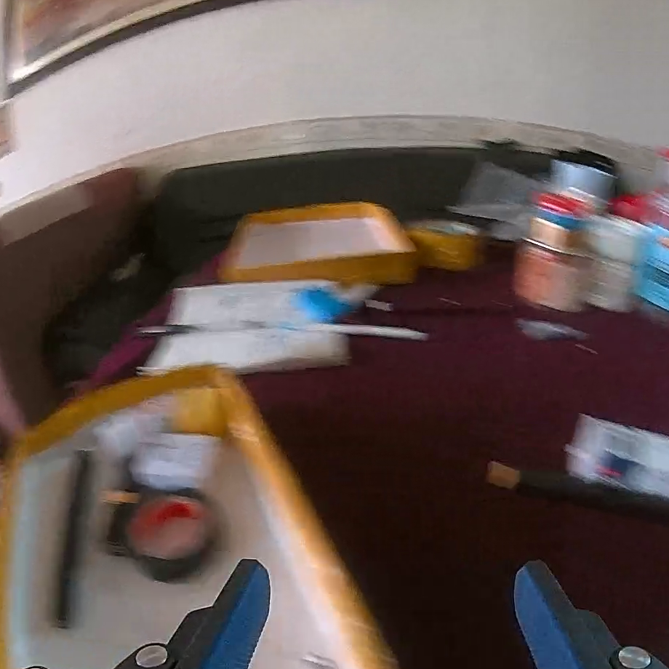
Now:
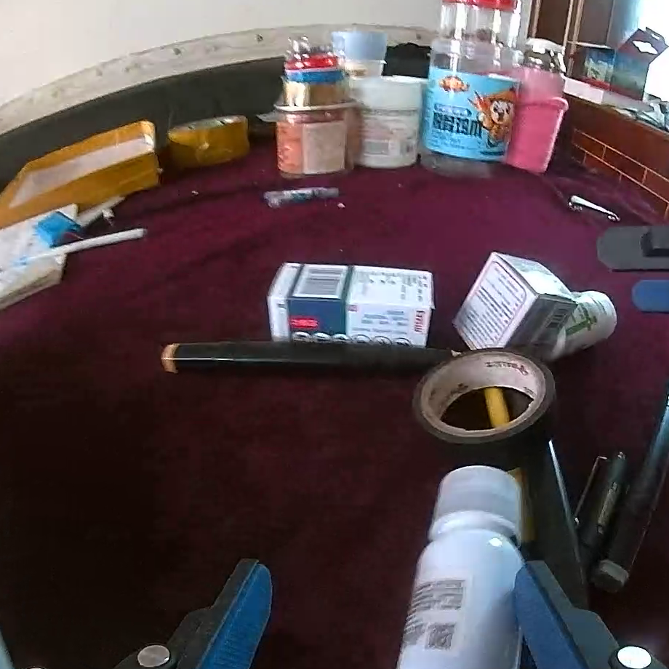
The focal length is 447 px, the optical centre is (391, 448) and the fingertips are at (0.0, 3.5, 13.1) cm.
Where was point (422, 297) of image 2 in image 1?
out of view
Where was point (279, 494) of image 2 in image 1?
[584, 590]
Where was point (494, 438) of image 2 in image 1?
out of view
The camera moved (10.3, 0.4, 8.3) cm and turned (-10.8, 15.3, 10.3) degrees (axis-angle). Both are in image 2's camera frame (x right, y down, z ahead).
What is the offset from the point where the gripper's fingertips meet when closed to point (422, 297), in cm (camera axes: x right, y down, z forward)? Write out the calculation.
Match in image 1: out of view, so can't triangulate
Depth by eye ≈ 20.0 cm
Right of the camera ≈ 1.5 cm
Down from the camera ≈ -7.1 cm
Offset = (right, down, depth) − fingertips = (1.5, -7.1, 20.0) − (0.0, 3.5, 13.1) = (1.5, -10.6, 6.9) cm
Between the fingers? no
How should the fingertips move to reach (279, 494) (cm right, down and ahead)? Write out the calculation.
Match in image 1: (584, 590)
Lens distortion: too large to triangulate
Depth by eye ≈ 16.9 cm
Right of the camera = (x − centre x) × depth / focal length = (279 − 391) × 16.9 / 447 = -4.2 cm
Down from the camera = (y − centre y) × depth / focal length = (494 − 448) × 16.9 / 447 = 1.7 cm
Offset = (right, down, depth) − fingertips = (-4.2, 1.7, 16.9) − (0.0, 3.5, 13.1) = (-4.2, -1.8, 3.8) cm
Between the fingers? no
